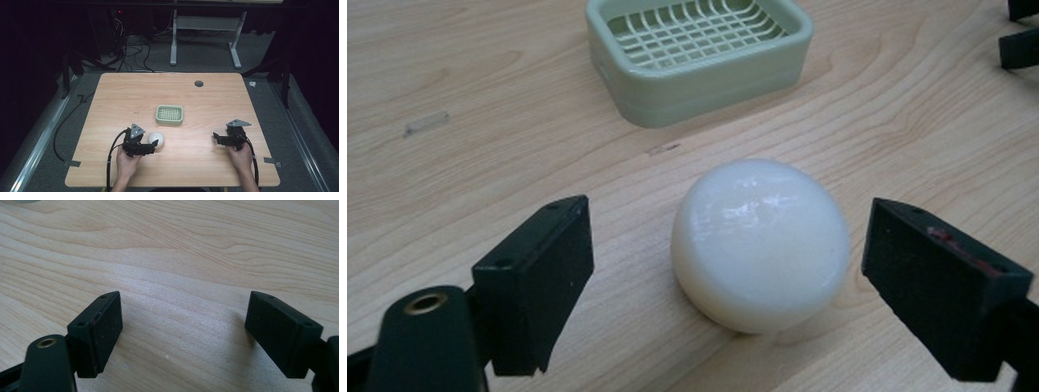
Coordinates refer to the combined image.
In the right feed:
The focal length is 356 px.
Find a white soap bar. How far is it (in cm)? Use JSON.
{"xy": [760, 242], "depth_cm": 12.1}
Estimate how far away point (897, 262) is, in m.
0.08
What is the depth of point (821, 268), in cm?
12.0
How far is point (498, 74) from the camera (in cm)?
21.0
